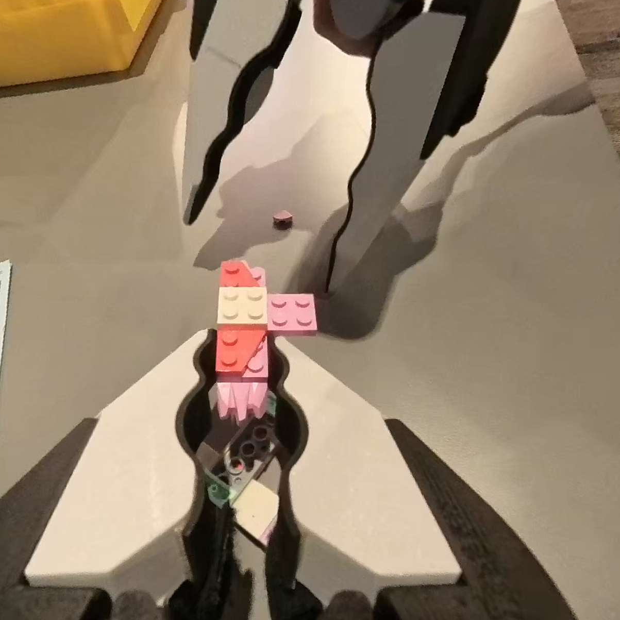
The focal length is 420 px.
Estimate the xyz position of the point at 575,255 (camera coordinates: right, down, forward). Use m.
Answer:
(0.116, -0.021, 0.214)

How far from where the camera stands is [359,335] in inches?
7.62

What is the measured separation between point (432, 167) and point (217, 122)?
0.425ft

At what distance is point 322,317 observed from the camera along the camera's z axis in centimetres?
20.1

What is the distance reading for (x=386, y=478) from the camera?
0.079m

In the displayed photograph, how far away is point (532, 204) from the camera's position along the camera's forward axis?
0.769ft

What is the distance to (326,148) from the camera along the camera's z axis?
0.909 feet

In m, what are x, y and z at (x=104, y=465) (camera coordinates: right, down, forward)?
(-0.041, 0.031, 0.073)

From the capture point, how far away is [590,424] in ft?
0.540

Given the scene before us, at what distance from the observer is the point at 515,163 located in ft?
0.834

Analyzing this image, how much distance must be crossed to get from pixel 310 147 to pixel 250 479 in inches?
8.25

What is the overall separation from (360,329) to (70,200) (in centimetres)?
21.2

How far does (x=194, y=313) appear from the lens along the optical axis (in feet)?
0.678

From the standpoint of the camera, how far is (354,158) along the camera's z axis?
0.269 metres

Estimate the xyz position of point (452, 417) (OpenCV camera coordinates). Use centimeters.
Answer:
(5.4, 4.4, 16.8)
